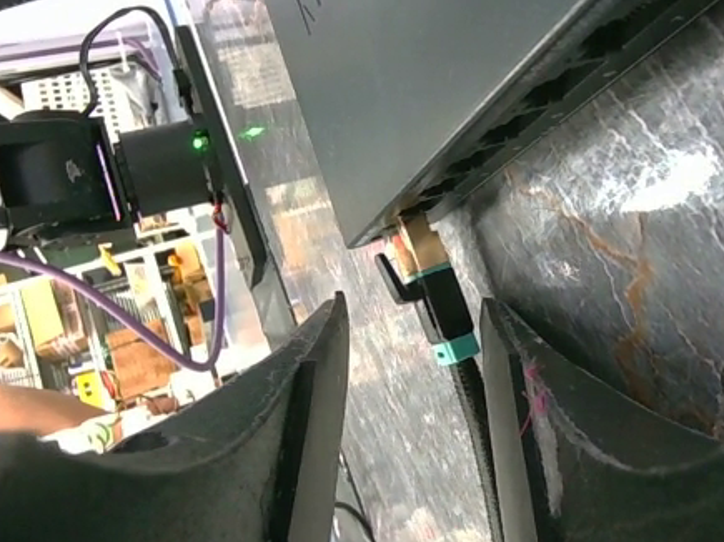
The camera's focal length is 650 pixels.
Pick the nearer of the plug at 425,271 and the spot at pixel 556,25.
the spot at pixel 556,25
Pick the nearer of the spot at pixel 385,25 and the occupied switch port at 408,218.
the spot at pixel 385,25
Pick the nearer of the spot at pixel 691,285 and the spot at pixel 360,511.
the spot at pixel 691,285
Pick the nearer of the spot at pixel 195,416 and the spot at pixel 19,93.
the spot at pixel 195,416
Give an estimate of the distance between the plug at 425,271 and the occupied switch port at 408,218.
1.2 cm
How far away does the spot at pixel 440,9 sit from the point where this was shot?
8.6 cm
